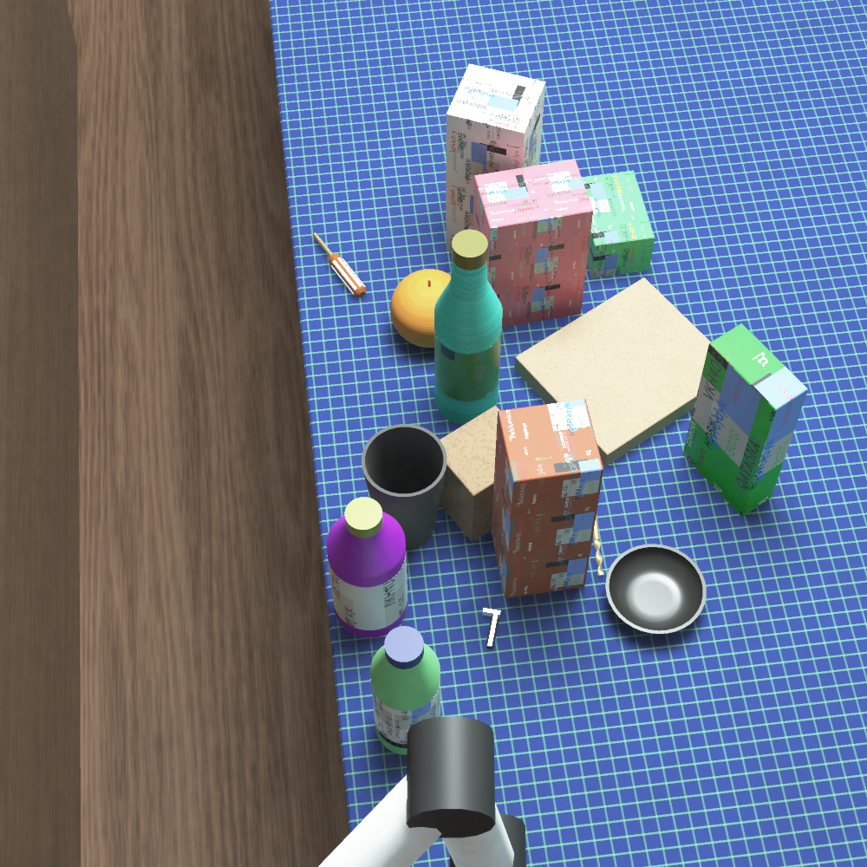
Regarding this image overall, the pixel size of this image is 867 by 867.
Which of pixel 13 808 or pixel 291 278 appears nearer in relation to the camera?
pixel 13 808

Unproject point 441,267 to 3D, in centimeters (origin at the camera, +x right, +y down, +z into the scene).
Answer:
(0.8, -16.7, 161.5)

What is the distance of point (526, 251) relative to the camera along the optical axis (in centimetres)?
148.1

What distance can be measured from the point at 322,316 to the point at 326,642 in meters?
0.751

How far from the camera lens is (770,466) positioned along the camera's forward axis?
4.607 feet

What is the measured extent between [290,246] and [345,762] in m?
1.394

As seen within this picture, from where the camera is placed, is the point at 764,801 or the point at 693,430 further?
the point at 693,430

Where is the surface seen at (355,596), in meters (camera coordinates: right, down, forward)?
(-0.064, 0.135, 1.331)

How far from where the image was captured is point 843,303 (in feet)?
5.209

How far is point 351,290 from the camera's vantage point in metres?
1.589

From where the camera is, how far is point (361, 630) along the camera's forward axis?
4.541 ft

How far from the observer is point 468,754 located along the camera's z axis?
3.154 feet

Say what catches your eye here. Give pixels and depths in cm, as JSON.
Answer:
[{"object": "box", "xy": [743, 419], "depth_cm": 136.2}, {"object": "bottle", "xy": [403, 686], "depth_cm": 123.6}]

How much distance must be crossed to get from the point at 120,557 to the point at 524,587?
3.385 feet

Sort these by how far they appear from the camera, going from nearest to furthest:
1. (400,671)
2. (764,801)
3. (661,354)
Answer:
(400,671) < (764,801) < (661,354)

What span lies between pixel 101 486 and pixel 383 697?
119.5 centimetres

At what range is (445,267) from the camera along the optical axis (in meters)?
1.615

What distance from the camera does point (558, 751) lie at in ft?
4.389
